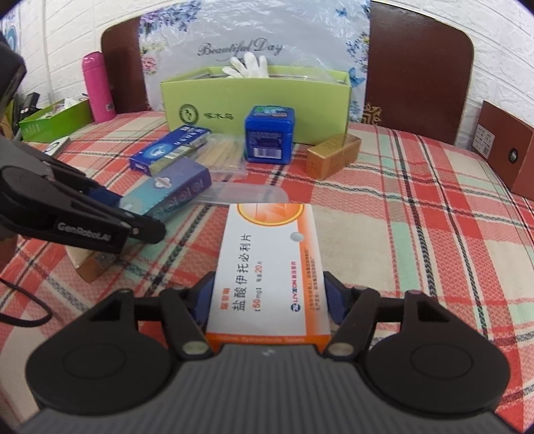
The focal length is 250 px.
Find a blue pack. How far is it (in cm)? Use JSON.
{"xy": [269, 125], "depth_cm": 25.6}
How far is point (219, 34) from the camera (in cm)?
37.9
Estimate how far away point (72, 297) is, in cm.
14.2
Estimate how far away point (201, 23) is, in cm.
36.7
